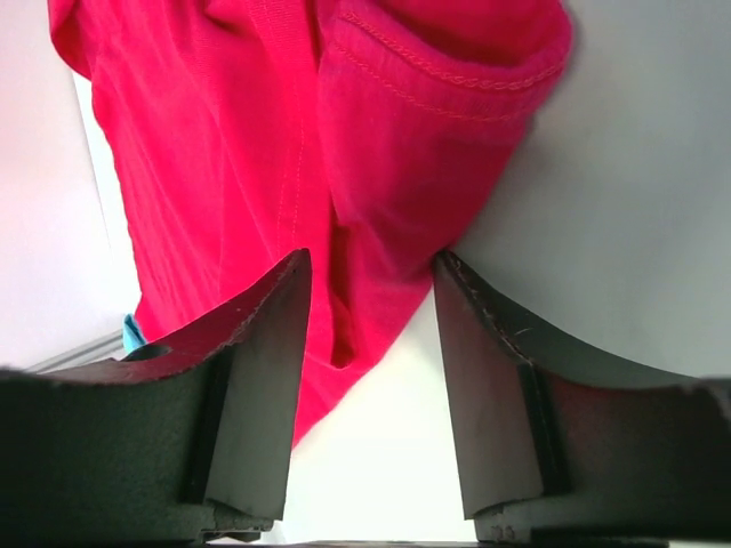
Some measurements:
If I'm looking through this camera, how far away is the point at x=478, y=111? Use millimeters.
118 mm
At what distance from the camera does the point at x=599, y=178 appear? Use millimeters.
119 mm
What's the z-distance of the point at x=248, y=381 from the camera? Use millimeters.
86 mm
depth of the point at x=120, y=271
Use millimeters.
644 mm
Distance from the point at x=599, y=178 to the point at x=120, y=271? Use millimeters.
680 mm
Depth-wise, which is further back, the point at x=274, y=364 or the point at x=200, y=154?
the point at x=200, y=154
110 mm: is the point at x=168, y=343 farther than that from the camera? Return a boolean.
false
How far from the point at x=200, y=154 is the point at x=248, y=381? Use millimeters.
231 mm
